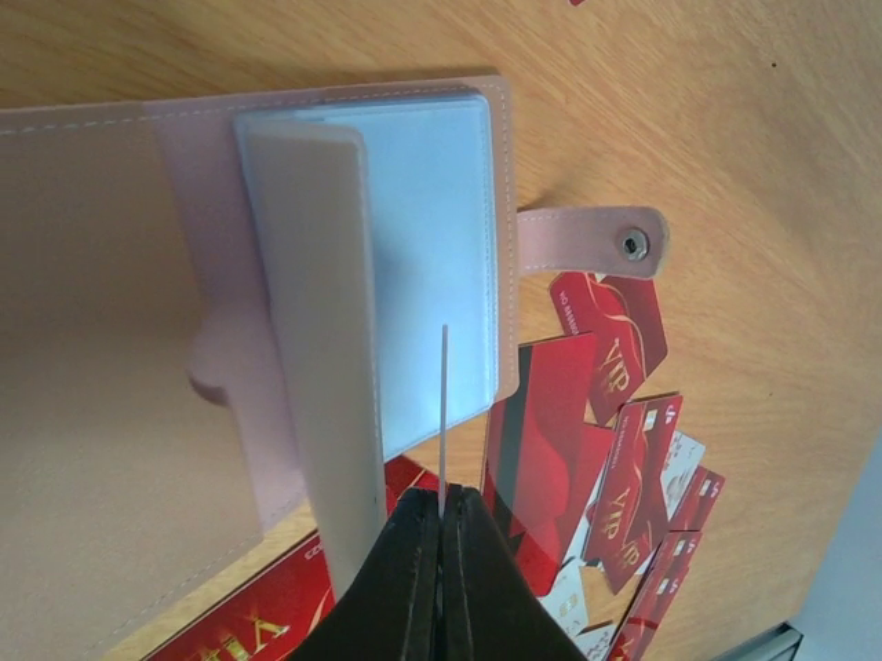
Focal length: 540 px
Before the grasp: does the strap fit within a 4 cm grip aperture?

Yes

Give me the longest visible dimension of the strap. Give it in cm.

4.6 cm

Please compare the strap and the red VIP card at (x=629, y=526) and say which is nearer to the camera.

The strap

